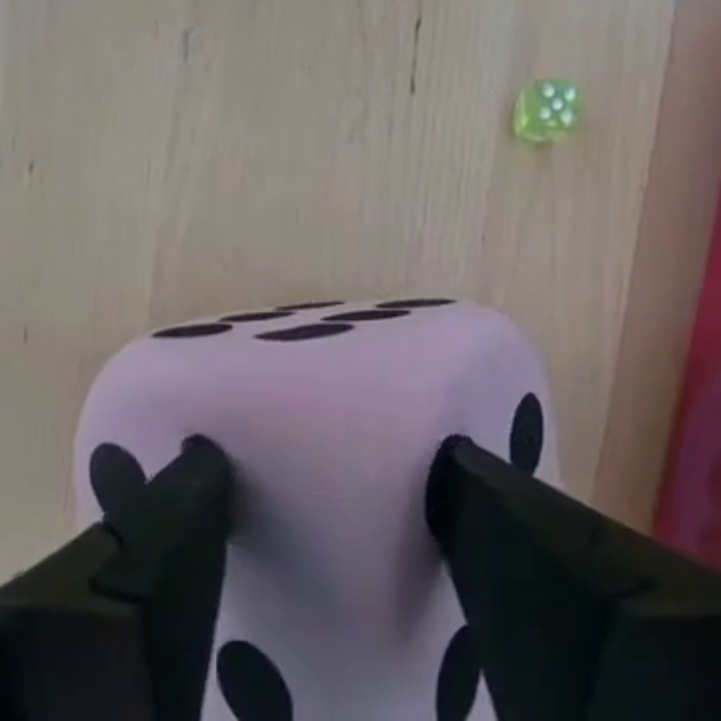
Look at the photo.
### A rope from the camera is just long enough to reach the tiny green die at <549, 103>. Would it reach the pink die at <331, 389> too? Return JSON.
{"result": "yes"}

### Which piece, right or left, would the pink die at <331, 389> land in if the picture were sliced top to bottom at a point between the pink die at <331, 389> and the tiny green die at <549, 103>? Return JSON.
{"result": "left"}

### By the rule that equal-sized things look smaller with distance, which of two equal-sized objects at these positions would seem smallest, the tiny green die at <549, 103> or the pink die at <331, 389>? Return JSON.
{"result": "the tiny green die"}

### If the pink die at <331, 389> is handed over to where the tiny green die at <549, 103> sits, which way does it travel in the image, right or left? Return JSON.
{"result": "right"}

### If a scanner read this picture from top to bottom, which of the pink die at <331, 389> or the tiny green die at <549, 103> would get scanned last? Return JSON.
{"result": "the pink die"}

